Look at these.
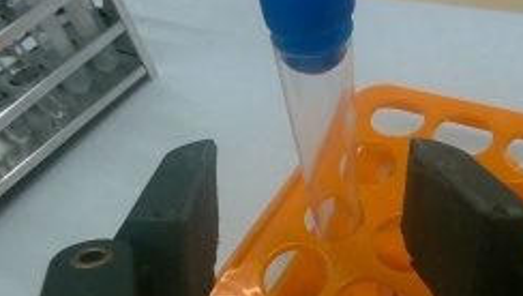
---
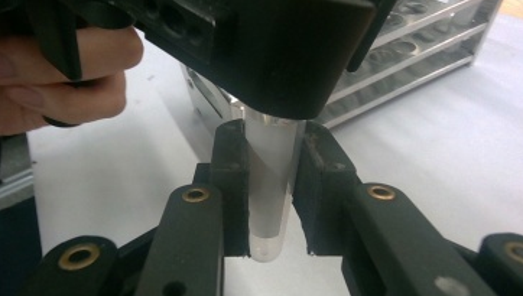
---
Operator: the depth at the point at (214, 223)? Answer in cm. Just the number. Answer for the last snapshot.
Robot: 6.2
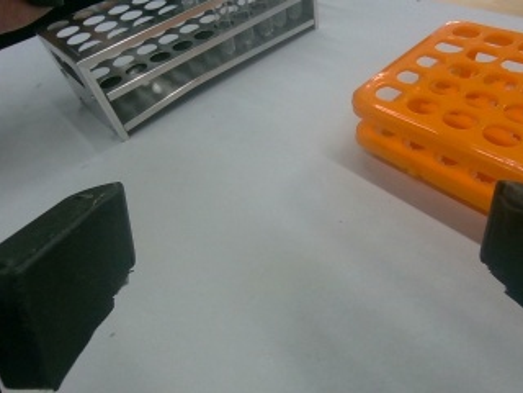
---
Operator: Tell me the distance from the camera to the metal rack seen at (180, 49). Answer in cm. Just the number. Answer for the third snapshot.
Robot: 31.8
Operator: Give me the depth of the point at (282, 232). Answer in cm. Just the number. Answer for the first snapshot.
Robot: 13.8
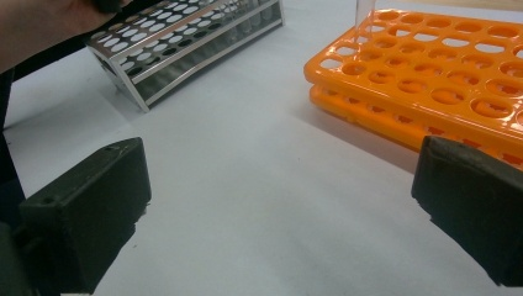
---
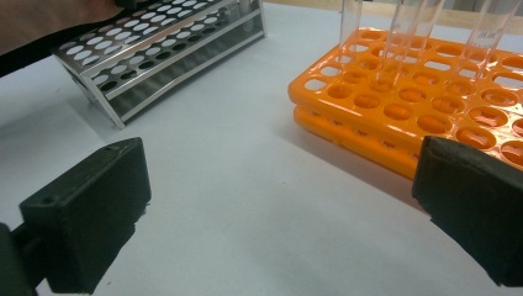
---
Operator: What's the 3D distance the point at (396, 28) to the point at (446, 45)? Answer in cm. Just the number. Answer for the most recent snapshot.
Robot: 9.2
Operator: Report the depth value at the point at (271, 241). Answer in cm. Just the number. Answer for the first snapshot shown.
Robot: 13.6
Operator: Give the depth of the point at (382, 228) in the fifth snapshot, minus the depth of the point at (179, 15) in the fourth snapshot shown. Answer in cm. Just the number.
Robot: -13.3
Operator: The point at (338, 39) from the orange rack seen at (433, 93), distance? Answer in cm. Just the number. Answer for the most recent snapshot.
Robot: 20.7
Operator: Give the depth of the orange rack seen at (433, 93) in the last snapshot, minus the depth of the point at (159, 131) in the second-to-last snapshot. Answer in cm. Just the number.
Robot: -10.4
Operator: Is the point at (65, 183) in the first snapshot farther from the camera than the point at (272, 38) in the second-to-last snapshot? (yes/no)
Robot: no
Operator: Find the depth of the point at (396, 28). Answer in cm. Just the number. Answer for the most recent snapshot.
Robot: 16.6
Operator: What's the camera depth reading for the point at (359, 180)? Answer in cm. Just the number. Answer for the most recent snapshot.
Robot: 20.5
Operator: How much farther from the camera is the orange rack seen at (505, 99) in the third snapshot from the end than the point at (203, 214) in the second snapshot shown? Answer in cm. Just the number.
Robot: 12.5
